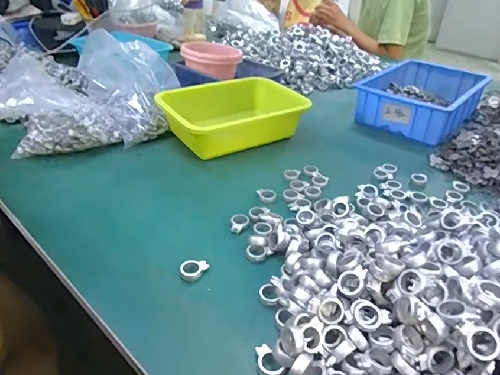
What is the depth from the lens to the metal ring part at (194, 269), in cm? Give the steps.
Edges: (179, 267), (209, 267)
Actual size across the view ~ 3.6 cm
Size in the image = 209 - 179 = 30 px
Focal length ~ 380 px
Depth = focal length * actual size / size in the image = 380 * 3.6 / 30 = 45.6 cm
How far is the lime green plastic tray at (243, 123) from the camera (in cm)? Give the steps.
Edges: (168, 126), (312, 102)
Actual size across the view ~ 29.0 cm
Size in the image = sqrt((312 - 168)**2 + (126 - 102)**2) = 146 px
Depth = focal length * actual size / size in the image = 380 * 29.0 / 146 = 75.5 cm
